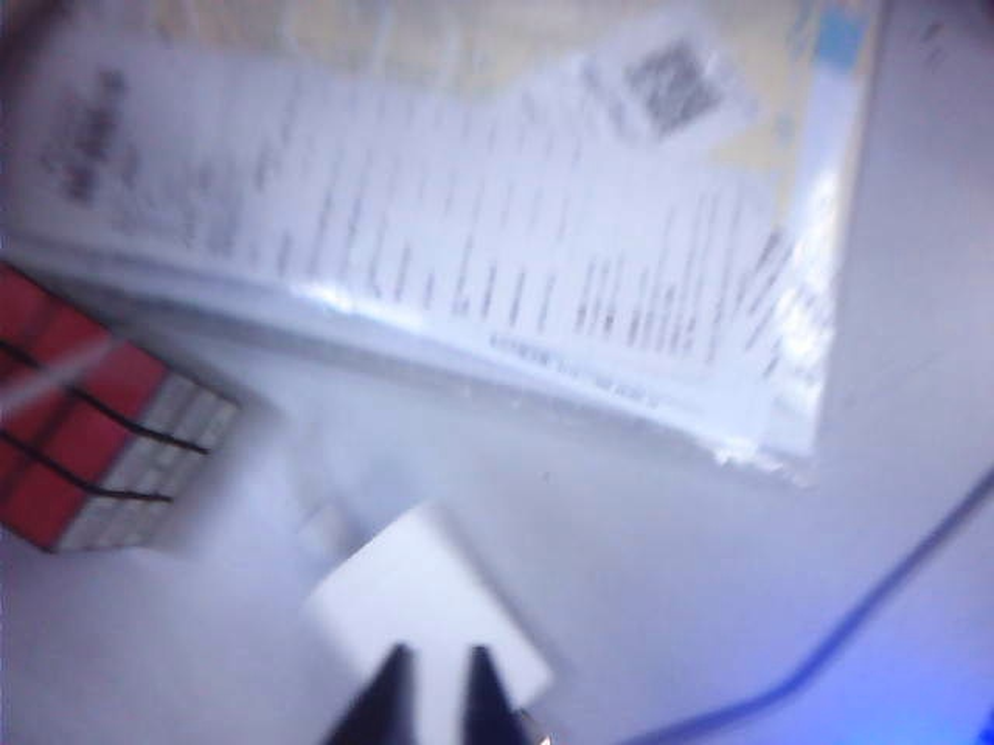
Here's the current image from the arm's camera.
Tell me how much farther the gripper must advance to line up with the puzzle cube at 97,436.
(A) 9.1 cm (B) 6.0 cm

(A) 9.1 cm

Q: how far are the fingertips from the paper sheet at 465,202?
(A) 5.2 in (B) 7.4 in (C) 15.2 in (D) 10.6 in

(B) 7.4 in

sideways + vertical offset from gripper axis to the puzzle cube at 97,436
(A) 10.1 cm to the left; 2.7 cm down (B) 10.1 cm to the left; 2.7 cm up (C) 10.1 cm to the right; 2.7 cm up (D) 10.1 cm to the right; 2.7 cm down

(A) 10.1 cm to the left; 2.7 cm down

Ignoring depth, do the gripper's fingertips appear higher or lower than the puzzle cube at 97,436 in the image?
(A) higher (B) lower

(B) lower

